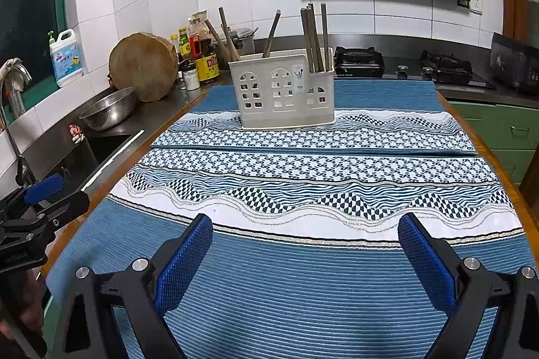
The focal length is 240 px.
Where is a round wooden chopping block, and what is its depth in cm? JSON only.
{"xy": [144, 60], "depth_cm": 72.5}
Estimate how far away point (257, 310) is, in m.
0.18
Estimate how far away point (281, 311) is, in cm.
18.0
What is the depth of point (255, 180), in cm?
34.4
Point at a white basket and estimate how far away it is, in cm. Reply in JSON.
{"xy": [277, 93], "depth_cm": 43.0}
